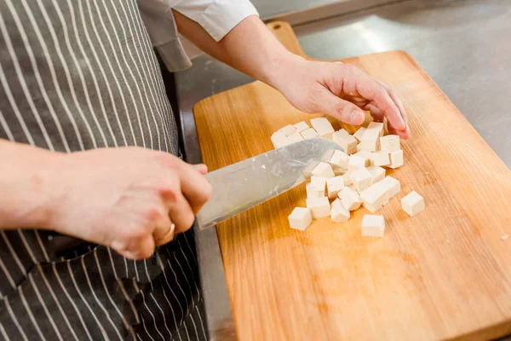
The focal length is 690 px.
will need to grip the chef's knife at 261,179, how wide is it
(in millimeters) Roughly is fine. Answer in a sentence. That'd be about 50 millimetres.
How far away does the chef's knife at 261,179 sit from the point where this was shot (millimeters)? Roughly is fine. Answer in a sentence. It's 794 millimetres away.
